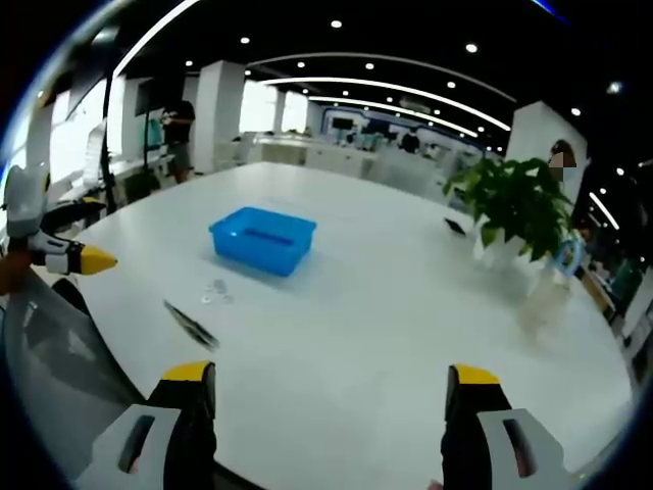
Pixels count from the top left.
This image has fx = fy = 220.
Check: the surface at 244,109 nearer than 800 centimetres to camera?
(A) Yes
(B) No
A
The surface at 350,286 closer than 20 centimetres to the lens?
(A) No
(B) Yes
A
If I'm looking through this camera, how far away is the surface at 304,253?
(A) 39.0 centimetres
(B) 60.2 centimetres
A
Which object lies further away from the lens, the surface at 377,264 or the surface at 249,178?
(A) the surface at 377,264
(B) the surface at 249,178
B
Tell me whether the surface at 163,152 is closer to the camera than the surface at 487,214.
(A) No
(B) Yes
A
